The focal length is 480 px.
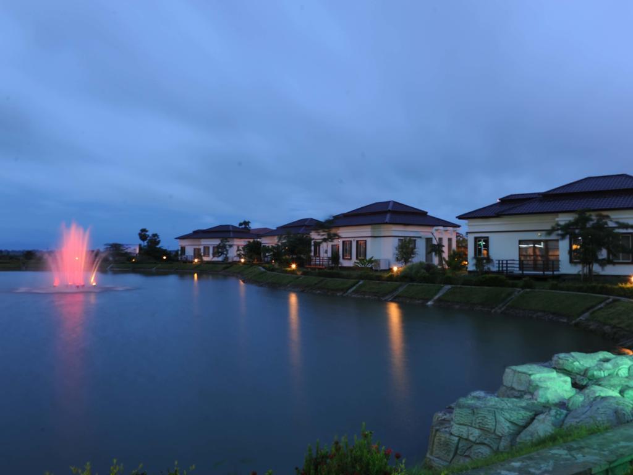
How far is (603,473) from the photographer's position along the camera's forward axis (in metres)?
3.84

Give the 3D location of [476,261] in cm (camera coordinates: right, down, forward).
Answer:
(1024, 156, 3092)

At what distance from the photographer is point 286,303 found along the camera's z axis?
2672 centimetres

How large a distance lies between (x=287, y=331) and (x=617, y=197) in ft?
64.3

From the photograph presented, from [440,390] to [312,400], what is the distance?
105 inches

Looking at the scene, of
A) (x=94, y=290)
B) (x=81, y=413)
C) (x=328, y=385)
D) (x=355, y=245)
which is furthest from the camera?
(x=355, y=245)

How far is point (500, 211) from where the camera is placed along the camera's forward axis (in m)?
30.7

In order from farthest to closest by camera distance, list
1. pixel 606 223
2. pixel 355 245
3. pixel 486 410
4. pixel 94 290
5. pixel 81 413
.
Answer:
pixel 355 245 → pixel 94 290 → pixel 606 223 → pixel 81 413 → pixel 486 410

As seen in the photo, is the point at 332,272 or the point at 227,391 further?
the point at 332,272

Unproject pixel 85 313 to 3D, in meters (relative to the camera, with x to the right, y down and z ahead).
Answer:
(-10.48, 3.47, 22.00)

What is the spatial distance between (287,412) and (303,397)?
2.94 ft

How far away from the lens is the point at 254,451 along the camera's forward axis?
23.4 feet

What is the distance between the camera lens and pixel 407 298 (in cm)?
2717

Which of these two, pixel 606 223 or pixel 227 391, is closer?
pixel 227 391

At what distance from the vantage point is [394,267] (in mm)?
36219

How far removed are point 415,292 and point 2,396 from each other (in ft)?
70.3

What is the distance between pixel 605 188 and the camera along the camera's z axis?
26.5 m

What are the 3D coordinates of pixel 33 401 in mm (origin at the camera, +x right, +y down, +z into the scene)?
(-5428, 3143, 9281)

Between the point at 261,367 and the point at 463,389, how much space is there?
486 cm

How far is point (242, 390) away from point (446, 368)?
499 centimetres

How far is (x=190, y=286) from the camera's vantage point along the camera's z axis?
3922cm

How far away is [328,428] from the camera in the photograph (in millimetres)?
7930

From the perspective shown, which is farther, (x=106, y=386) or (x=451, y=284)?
(x=451, y=284)
